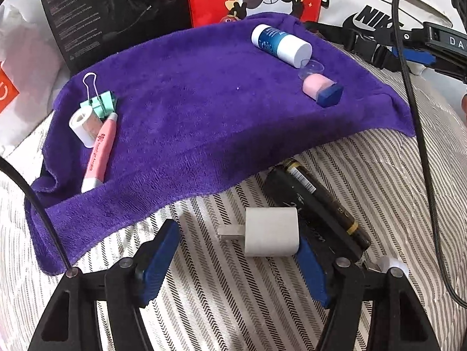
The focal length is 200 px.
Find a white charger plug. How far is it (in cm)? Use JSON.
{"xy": [270, 236], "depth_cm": 9.6}
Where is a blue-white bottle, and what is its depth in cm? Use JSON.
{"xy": [280, 44], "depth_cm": 19.3}
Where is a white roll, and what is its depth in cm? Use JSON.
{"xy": [83, 126], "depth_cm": 13.6}
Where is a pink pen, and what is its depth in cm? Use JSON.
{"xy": [100, 153], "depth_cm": 13.8}
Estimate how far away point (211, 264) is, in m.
0.113
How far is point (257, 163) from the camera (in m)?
0.132
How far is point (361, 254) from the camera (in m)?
0.095
